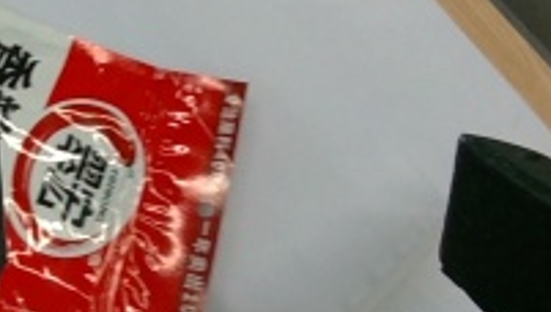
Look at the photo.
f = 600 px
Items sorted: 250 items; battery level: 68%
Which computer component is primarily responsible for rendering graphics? The graphics processing unit (GPU).
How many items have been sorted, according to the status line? 250 items.
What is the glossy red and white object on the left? A plastic packet.
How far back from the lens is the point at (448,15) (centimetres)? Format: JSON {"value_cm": 51.1}
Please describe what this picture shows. The picture shows a shiny printed packet lying on a pale surface, with a dark object at the right edge and a strip of wood-coloured material in the upper right corner.
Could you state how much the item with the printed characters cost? The photo does not show its price.
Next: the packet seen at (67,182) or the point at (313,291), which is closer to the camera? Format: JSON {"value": "packet seen at (67,182)"}
